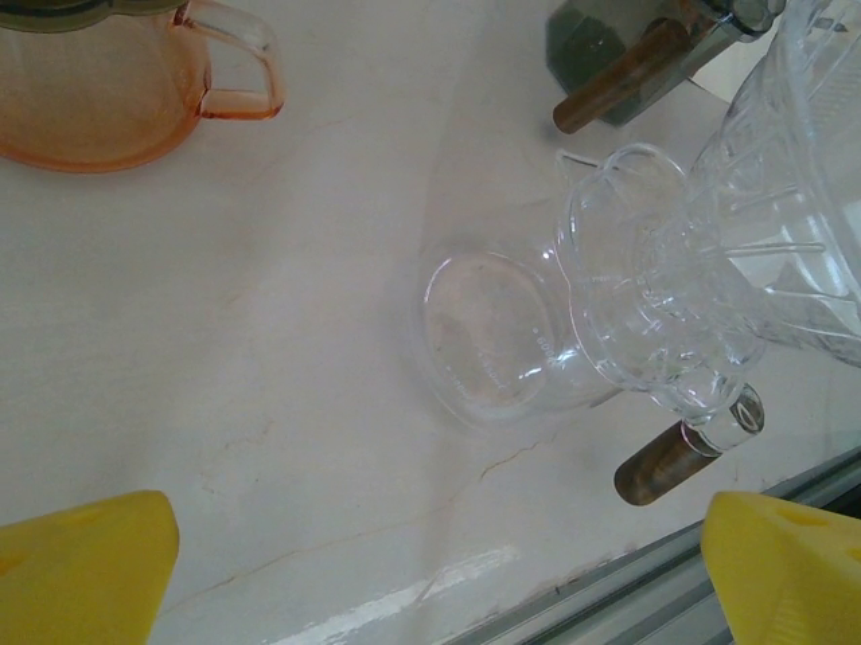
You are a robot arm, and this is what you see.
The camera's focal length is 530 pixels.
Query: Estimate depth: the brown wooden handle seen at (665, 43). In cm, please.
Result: Roughly 25.6 cm.
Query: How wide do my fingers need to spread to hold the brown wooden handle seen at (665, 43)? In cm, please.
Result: It's about 1.9 cm across.
